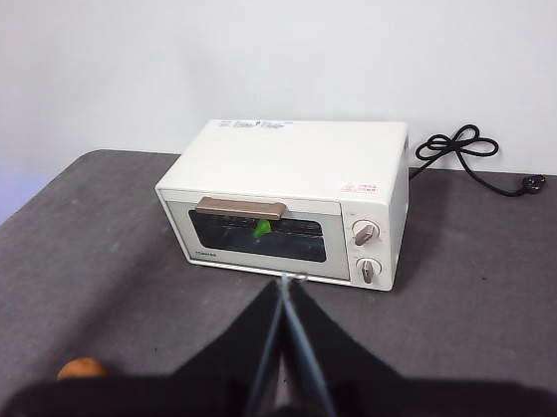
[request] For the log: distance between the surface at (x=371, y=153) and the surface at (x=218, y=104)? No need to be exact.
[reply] 47 cm
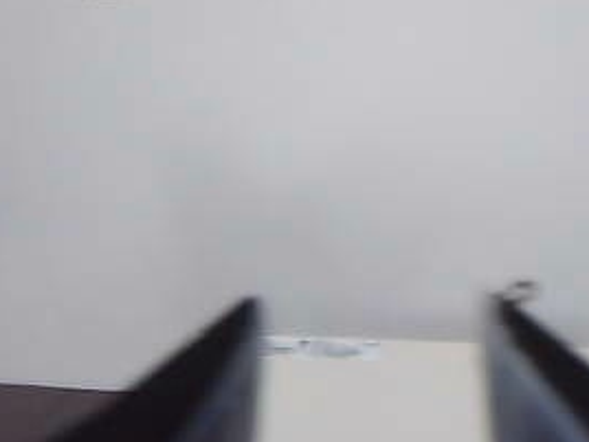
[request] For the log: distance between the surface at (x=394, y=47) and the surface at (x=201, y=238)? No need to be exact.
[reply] 30 cm
